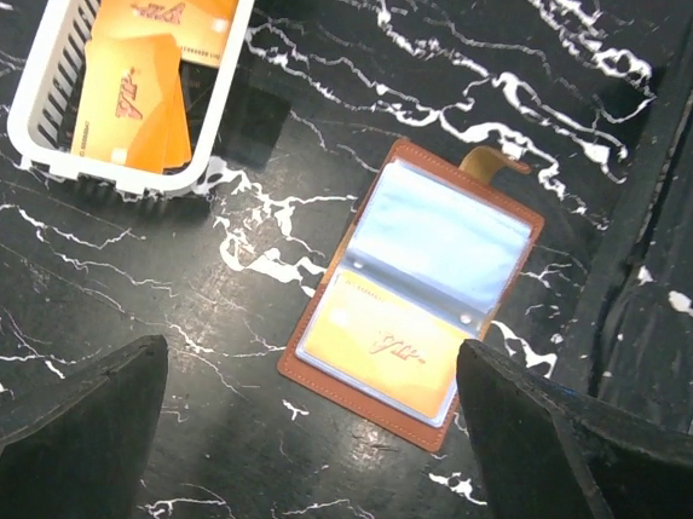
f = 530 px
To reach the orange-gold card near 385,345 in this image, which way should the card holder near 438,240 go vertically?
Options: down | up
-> down
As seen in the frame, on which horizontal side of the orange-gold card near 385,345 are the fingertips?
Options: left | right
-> left
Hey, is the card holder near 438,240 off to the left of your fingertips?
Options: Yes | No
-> No
